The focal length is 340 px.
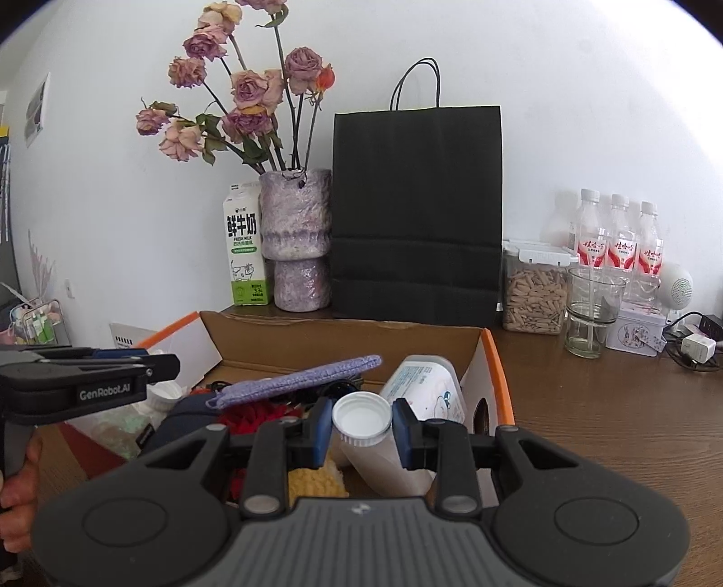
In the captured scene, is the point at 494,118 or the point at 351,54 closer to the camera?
the point at 494,118

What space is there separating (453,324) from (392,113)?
0.331 meters

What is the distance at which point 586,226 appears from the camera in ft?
1.406

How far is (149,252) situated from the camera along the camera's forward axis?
2.665 ft

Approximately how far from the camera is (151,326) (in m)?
0.920

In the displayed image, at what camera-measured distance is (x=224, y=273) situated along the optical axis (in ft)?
2.443

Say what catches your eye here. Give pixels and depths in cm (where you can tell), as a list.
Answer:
- seed jar (533, 289): 43.8 cm
- white plastic bottle (425, 389): 20.0 cm
- glass (592, 307)
- brown table (610, 407): 28.1 cm
- white bottle cap (362, 418): 13.6 cm

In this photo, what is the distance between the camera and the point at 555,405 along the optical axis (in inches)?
11.80

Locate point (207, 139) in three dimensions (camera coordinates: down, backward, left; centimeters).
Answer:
(-30.7, -45.1, 25.6)

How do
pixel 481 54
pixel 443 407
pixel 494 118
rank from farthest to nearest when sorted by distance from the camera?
pixel 481 54, pixel 494 118, pixel 443 407

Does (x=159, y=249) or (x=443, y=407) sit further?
(x=159, y=249)

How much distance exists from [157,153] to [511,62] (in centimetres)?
84.7

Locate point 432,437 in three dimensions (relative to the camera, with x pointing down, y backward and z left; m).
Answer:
(0.033, -0.096, -0.021)

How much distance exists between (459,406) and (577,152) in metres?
0.499

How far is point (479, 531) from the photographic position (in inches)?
1.84

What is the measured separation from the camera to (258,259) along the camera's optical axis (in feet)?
1.942

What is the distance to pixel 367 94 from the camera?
499mm

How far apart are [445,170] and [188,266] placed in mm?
670
